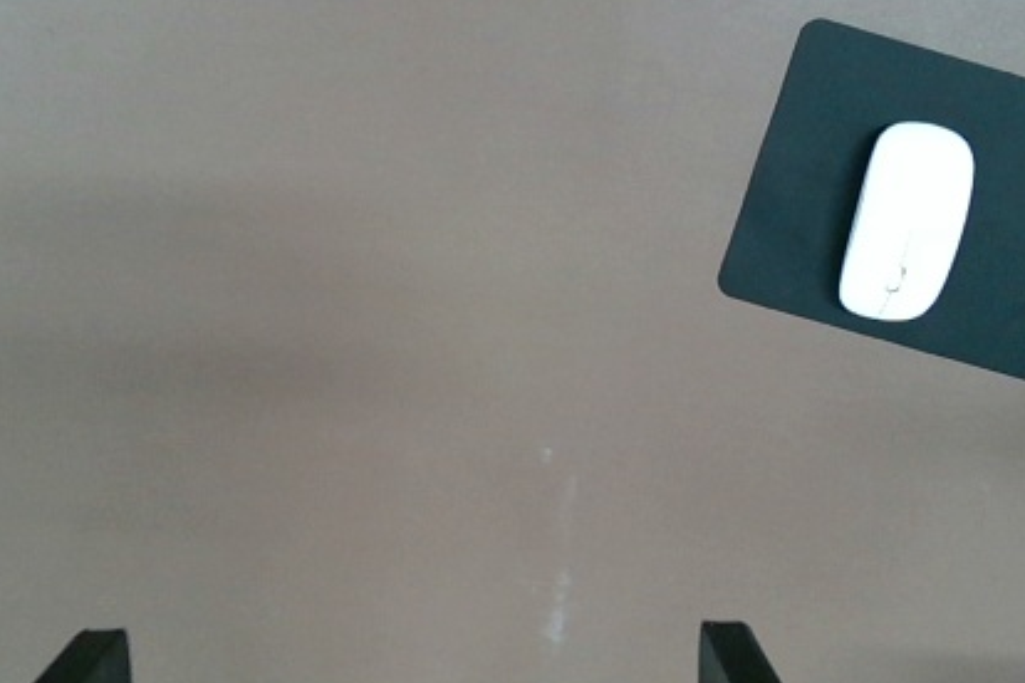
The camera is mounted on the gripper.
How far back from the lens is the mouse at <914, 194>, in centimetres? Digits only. 51.8
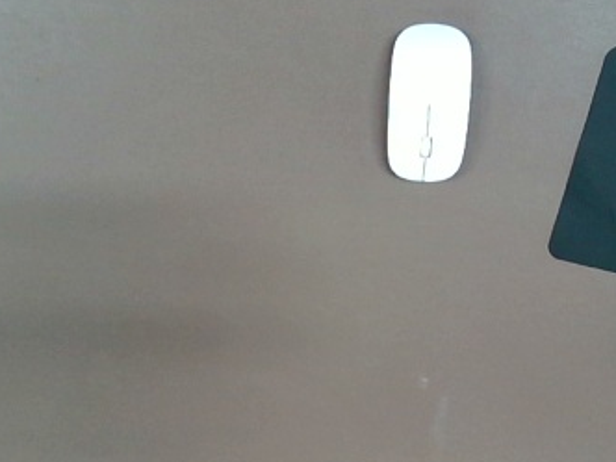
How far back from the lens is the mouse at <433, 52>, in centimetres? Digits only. 51.2
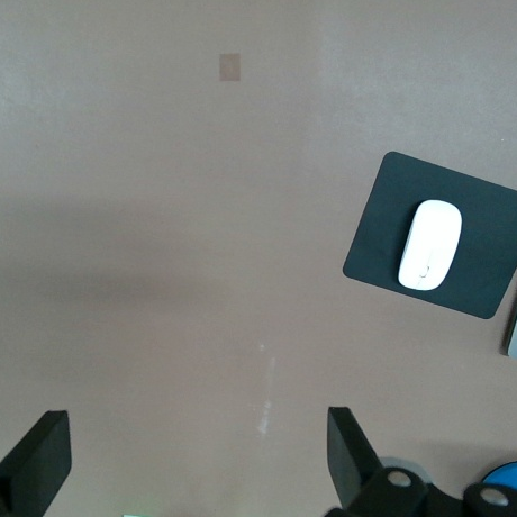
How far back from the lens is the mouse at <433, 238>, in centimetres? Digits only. 51.4
